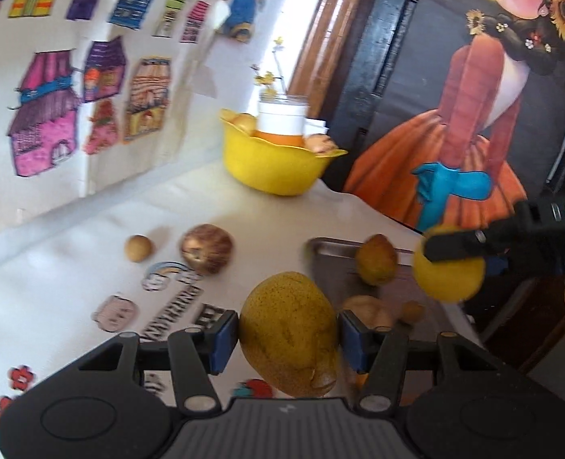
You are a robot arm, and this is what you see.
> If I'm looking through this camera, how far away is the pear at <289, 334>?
Around 4.7 inches.
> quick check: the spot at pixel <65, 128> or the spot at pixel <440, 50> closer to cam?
The spot at pixel <65, 128>.
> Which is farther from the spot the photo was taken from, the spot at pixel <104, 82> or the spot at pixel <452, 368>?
The spot at pixel <104, 82>.
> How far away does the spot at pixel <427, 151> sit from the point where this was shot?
Around 28.5 inches.
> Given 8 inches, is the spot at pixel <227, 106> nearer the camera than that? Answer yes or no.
No.
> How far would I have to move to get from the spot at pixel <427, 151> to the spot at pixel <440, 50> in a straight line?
Around 11.3 inches.
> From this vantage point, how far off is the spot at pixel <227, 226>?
Around 14.6 inches.
